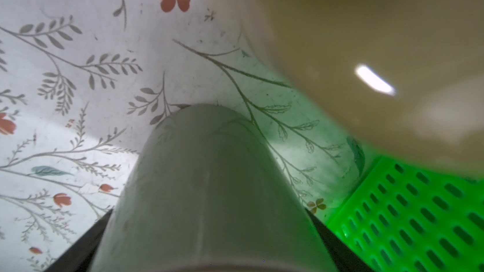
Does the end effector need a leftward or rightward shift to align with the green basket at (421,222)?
Confirmed: right.

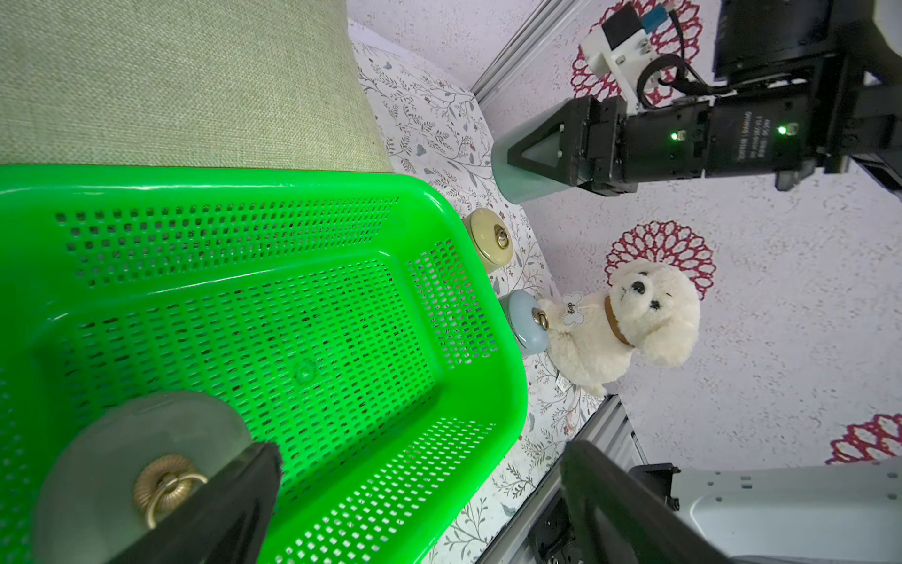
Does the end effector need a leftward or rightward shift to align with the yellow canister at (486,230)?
Confirmed: right.

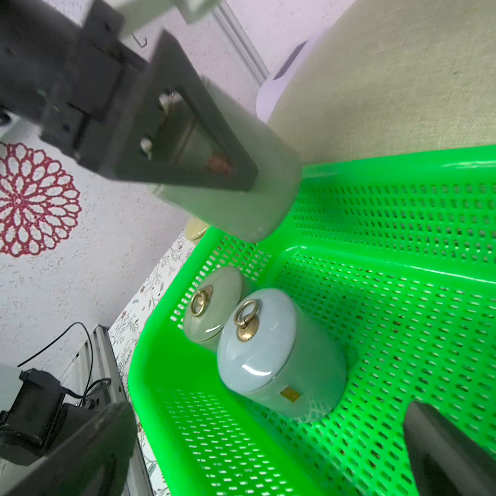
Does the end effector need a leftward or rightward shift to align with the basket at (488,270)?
Confirmed: right.

